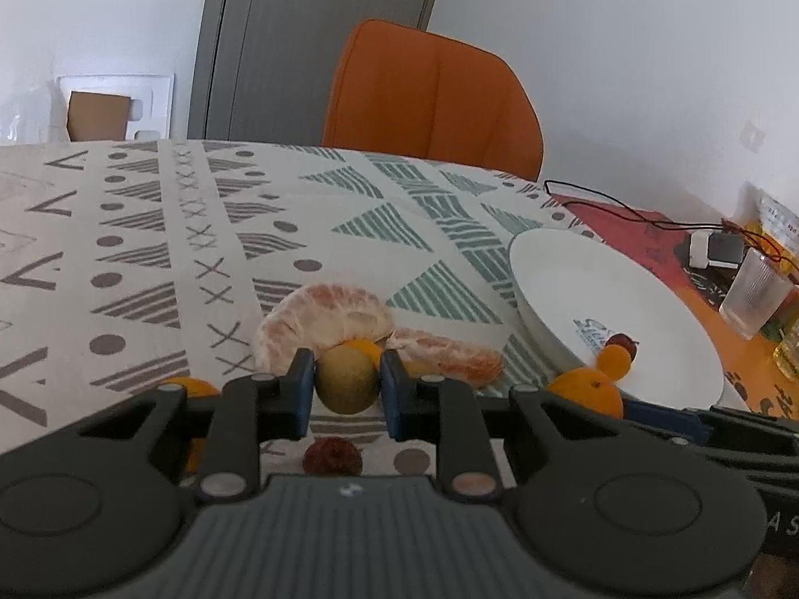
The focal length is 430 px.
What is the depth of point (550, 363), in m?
0.245
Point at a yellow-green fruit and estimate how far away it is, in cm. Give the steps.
Pixel: (345, 376)
Opposite edges: (347, 346), (347, 414)
Size in the image = 414 - 346 = 68 px
Real size ≈ 2.2 cm
Distance from the camera = focal length × real size / size in the image = 430 × 2.2 / 68 = 13.9 cm
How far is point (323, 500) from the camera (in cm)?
5.6
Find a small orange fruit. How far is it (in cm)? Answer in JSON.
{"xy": [584, 386], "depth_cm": 15.6}
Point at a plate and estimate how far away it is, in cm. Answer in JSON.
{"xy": [582, 292], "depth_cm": 32.1}
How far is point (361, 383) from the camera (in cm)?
13.0
